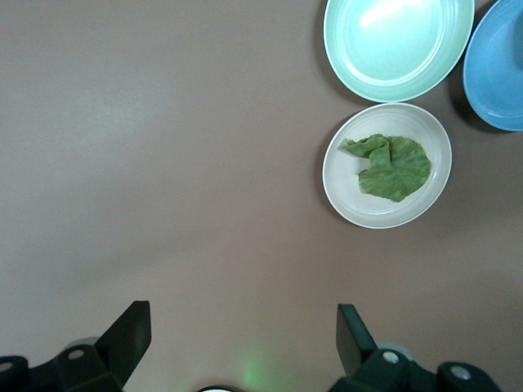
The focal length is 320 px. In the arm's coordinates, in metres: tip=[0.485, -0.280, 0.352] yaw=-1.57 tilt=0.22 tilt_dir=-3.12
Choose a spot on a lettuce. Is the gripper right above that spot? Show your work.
Lettuce: pixel (388, 167)
Where the gripper would land: (256, 169)
Error right in the picture ≈ 0.205 m
Error up in the picture ≈ 0.005 m
Picture right, in the arm's axes = (cos(yaw), sin(yaw)) = (cos(-1.57), sin(-1.57)) = (0.001, -1.000)
Picture up, in the arm's axes = (-sin(yaw), cos(yaw)) = (1.000, 0.001)
Move = error right × picture right + error up × picture up = 0.205 × (0.001, -1.000) + 0.005 × (1.000, 0.001) = (0.005, -0.205) m
New position = tip + move = (0.485, -0.280) + (0.005, -0.205) = (0.490, -0.485) m
Distance to move = √(0.005² + (-0.205)²) = 0.205 m
Lined up (within 0.02 m)? 0.205 ≥ 0.02, so no
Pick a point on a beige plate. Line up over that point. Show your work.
Beige plate: pixel (346, 192)
Where the gripper would land: (256, 169)
Error right in the picture ≈ 0.146 m
Error up in the picture ≈ -0.039 m
Picture right, in the arm's axes = (cos(yaw), sin(yaw)) = (cos(-1.57), sin(-1.57)) = (0.001, -1.000)
Picture up, in the arm's axes = (-sin(yaw), cos(yaw)) = (1.000, 0.001)
Move = error right × picture right + error up × picture up = 0.146 × (0.001, -1.000) + (-0.039) × (1.000, 0.001) = (-0.039, -0.146) m
New position = tip + move = (0.485, -0.280) + (-0.039, -0.146) = (0.446, -0.426) m
Distance to move = √((-0.039)² + (-0.146)²) = 0.151 m
Lined up before moving (within 0.02 m)? 0.151 ≥ 0.02, so no
